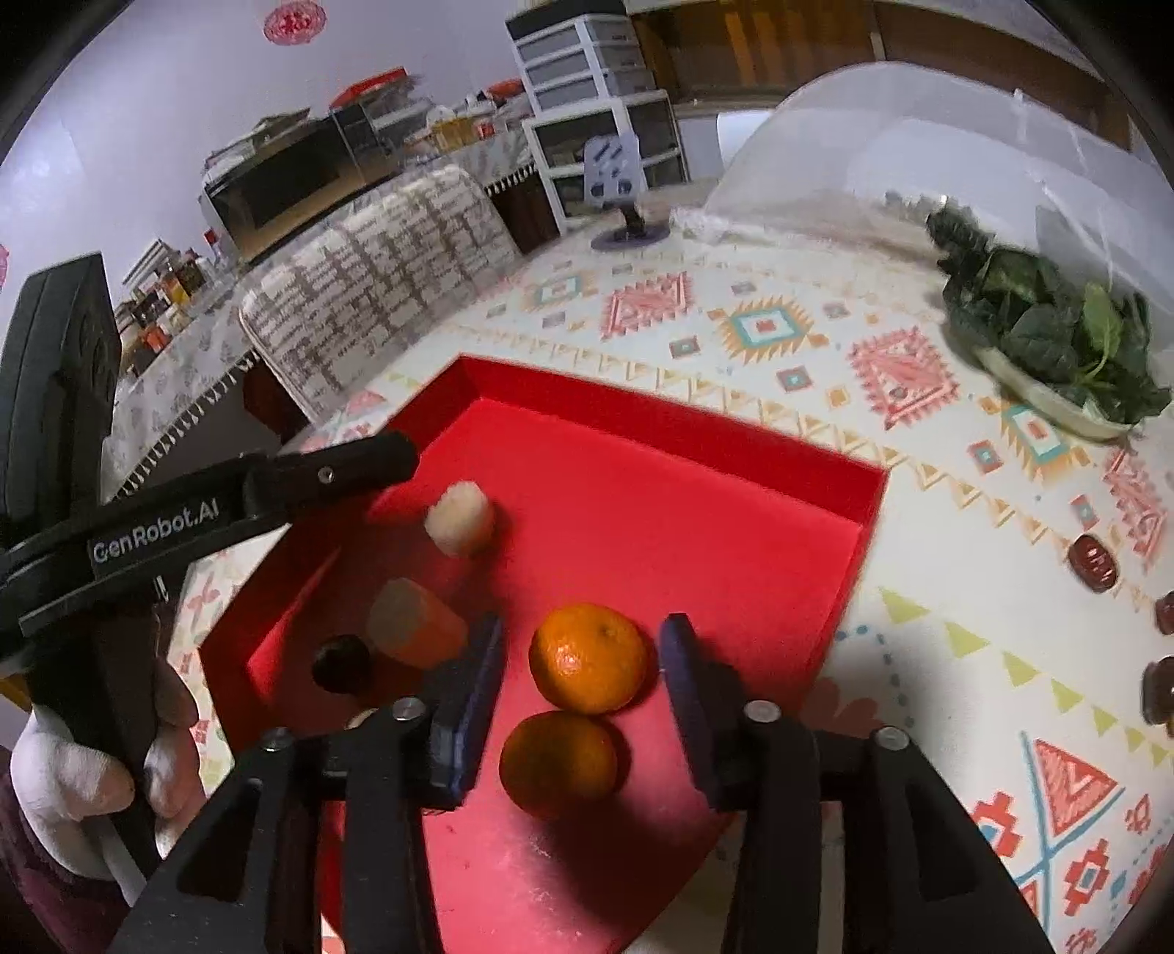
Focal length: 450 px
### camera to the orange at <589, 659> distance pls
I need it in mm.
About 121 millimetres

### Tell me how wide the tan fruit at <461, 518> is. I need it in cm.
About 3.1 centimetres

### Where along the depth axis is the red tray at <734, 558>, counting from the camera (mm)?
About 162 millimetres

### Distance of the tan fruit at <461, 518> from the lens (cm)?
About 18.7 centimetres

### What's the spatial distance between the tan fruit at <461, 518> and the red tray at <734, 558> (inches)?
About 4.4 inches

